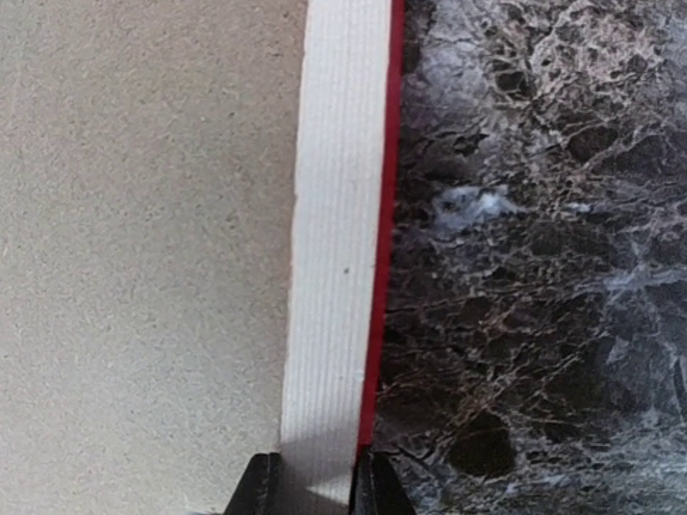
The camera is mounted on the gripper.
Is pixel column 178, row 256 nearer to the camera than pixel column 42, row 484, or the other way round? pixel column 178, row 256
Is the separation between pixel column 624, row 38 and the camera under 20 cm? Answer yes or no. yes
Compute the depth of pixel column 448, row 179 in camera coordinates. 9.8 cm
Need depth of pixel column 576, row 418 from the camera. 9.8 cm
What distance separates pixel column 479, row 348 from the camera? 10.1 cm
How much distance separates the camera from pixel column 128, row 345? 11.0 cm
